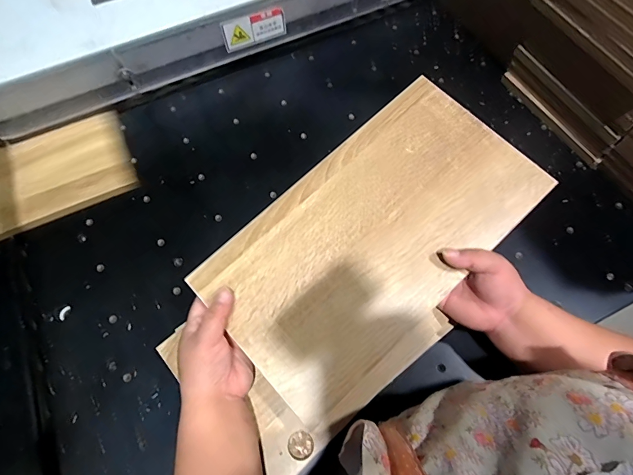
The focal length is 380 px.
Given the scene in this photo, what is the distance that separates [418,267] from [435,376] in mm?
139

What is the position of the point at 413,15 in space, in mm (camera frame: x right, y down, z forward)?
(176, -401, 681)

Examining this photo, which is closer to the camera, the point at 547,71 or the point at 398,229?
the point at 398,229

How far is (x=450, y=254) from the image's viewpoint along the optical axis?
0.377 metres

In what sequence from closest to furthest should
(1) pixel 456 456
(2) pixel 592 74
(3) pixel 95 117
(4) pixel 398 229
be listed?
(1) pixel 456 456 → (4) pixel 398 229 → (2) pixel 592 74 → (3) pixel 95 117

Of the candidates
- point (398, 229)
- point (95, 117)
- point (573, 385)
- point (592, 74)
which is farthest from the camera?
point (95, 117)

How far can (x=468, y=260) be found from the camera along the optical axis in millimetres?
372

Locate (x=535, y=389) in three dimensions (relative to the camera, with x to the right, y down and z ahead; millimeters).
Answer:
(153, 106, 263)

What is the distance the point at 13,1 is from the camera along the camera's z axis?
56.1 centimetres

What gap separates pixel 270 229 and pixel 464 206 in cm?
21.1

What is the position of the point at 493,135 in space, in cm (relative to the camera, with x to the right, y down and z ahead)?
(20.1, -11.6, 42.9)

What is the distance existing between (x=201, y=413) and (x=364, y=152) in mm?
314

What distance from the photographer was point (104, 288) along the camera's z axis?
49.1 cm

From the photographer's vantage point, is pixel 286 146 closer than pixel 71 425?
No

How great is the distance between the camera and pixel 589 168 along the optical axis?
20.97 inches

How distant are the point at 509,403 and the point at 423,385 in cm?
18.3

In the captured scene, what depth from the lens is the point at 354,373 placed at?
362 millimetres

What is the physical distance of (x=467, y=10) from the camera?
24.55 inches

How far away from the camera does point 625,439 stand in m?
0.210

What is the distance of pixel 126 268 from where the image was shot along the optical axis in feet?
1.646

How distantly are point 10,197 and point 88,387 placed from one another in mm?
305

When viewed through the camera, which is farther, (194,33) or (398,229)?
(194,33)

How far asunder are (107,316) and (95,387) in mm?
84
